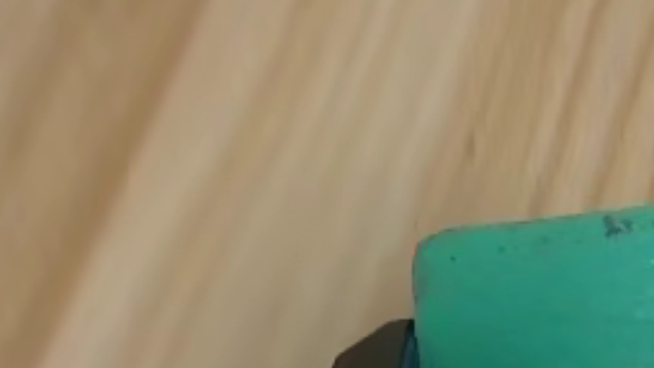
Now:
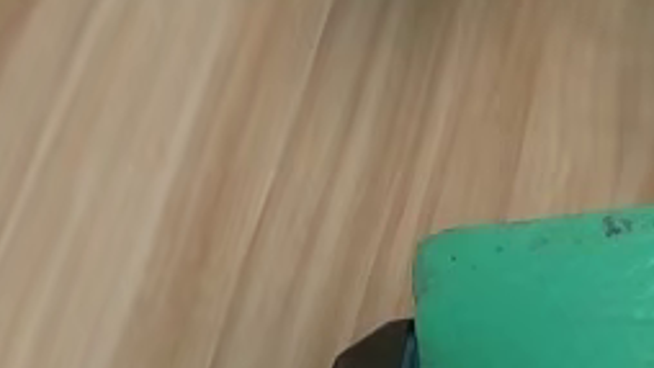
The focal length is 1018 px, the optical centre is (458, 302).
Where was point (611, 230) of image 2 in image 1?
moved
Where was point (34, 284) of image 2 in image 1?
out of view
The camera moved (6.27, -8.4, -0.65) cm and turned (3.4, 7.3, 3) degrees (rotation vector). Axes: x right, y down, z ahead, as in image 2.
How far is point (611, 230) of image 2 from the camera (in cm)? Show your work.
Match in image 1: it moved, so can't triangulate
Estimated depth ≈ 12.9 cm
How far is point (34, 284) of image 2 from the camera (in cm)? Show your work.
Match in image 1: out of view, so can't triangulate
Estimated depth ≈ 23.5 cm
